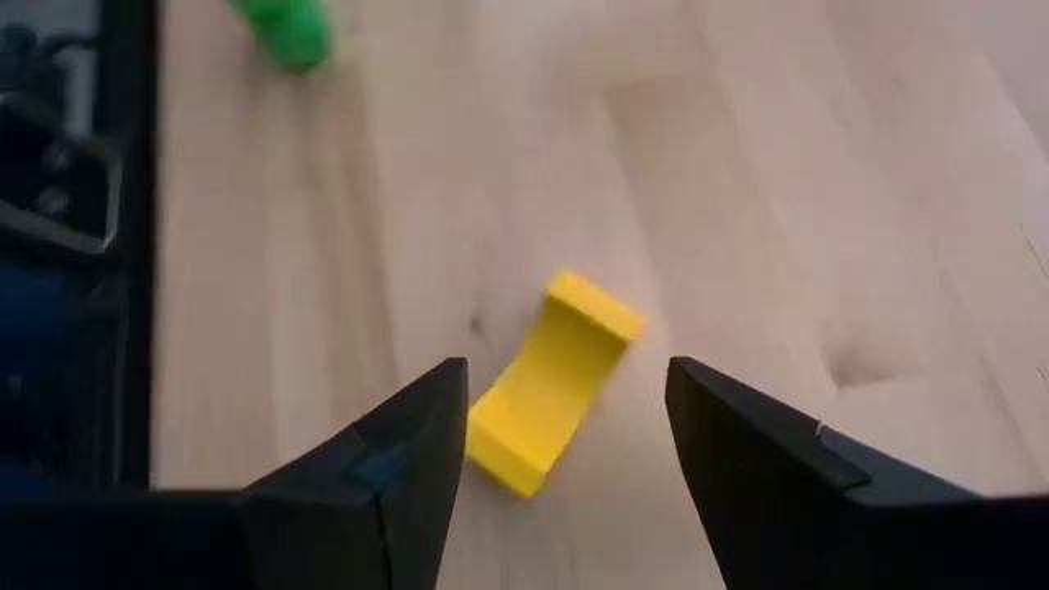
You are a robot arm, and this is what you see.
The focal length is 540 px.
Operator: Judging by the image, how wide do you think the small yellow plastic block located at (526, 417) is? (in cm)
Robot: roughly 2.7 cm
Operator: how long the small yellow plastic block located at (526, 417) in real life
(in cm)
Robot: roughly 6.0 cm
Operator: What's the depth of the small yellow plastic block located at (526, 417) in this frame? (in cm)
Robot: roughly 15.7 cm
